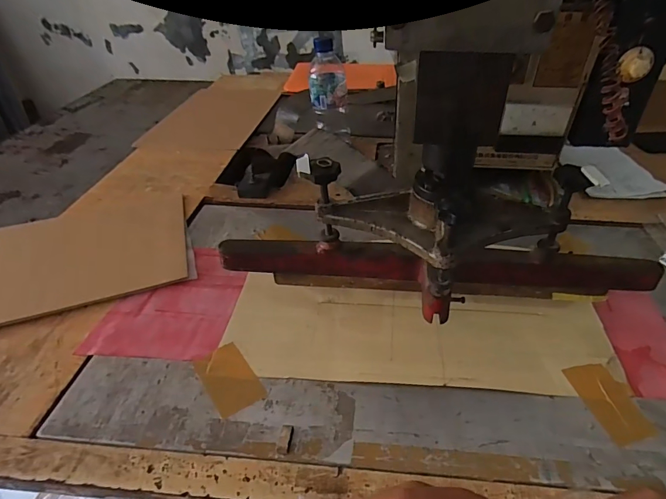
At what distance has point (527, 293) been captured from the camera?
17.75 inches

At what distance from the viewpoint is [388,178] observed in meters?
0.47

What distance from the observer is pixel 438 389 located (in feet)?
1.33

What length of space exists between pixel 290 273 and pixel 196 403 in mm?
166

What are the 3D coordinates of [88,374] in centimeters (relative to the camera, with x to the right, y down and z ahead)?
(-26.3, 13.6, 46.0)

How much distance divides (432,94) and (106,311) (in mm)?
472

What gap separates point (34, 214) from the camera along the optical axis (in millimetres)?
735

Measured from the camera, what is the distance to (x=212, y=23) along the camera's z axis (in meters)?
1.72

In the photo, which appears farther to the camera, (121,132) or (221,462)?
(121,132)

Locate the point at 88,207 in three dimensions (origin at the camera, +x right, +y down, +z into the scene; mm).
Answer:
(-419, -73, 732)

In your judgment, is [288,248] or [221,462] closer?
[221,462]

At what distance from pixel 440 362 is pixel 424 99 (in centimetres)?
27.5

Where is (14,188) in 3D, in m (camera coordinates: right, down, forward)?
(-0.598, -0.115, 0.816)

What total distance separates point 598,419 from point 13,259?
2.504ft

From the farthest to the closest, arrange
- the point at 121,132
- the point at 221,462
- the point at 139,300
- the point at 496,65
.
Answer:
the point at 121,132
the point at 139,300
the point at 221,462
the point at 496,65

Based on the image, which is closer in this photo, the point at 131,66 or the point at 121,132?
the point at 121,132

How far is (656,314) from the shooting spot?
0.46m

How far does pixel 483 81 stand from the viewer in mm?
286

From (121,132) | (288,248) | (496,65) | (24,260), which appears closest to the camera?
(496,65)

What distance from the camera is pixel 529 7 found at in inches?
9.81

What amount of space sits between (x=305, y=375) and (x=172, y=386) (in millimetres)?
140

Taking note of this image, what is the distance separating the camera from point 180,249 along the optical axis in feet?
2.08

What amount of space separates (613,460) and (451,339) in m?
0.18
